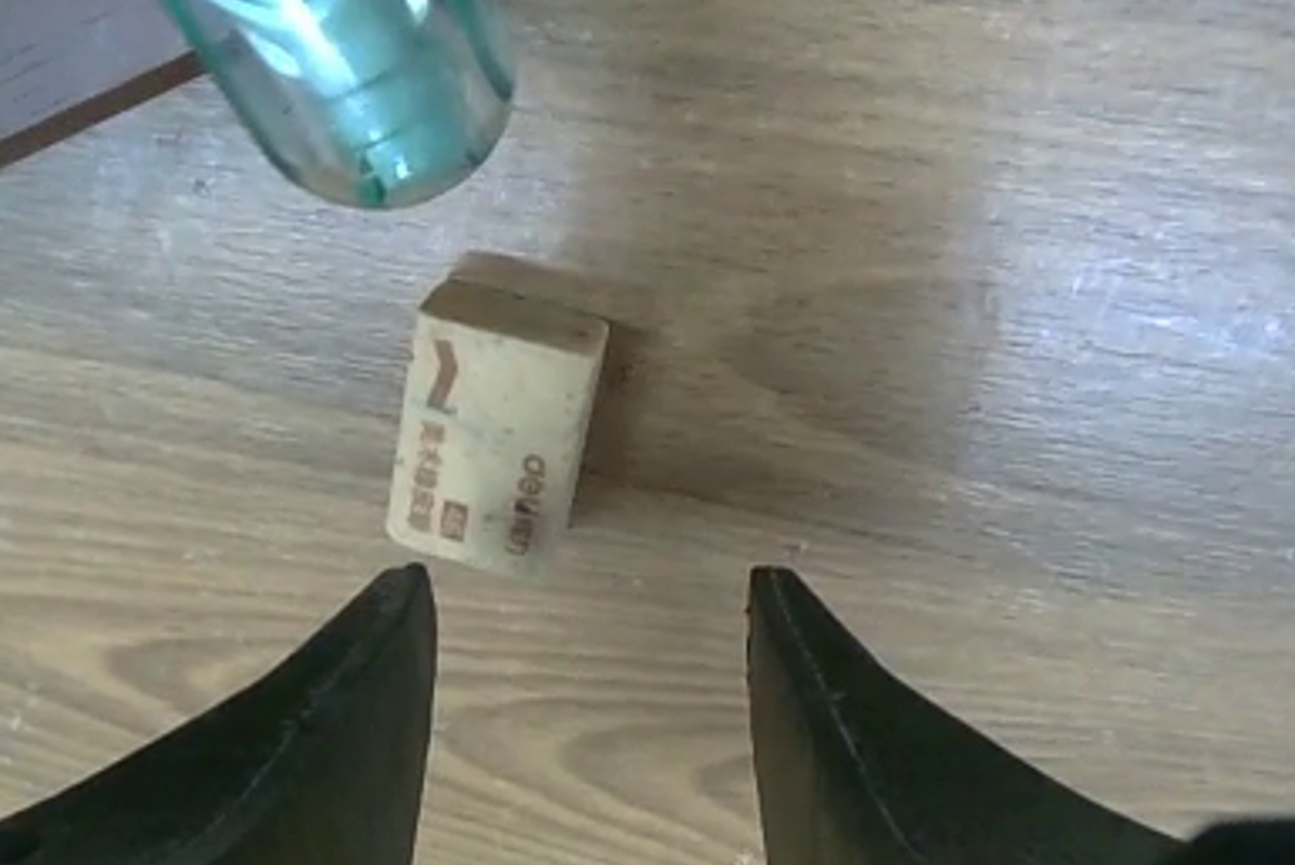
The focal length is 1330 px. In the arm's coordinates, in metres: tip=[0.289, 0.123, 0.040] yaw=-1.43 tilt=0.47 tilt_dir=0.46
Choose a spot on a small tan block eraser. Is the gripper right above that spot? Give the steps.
Small tan block eraser: at (502, 368)
Where the gripper would land: (627, 493)
Error right in the picture: about -0.013 m
Error up in the picture: about 0.022 m
Picture right, in the arm's axes = (cos(yaw), sin(yaw)) = (cos(-1.43), sin(-1.43)) = (0.140, -0.990)
Picture up, in the arm's axes = (-sin(yaw), cos(yaw)) = (0.990, 0.140)
Move = error right * picture right + error up * picture up = -0.013 * (0.140, -0.990) + 0.022 * (0.990, 0.140) = (0.020, 0.016) m
Target = tip + move = (0.289, 0.123) + (0.020, 0.016) = (0.309, 0.139) m
Length of the move = sqrt(0.020^2 + 0.016^2) = 0.026 m
Lined up (within 0.02 m)? 0.026 >= 0.02, so no
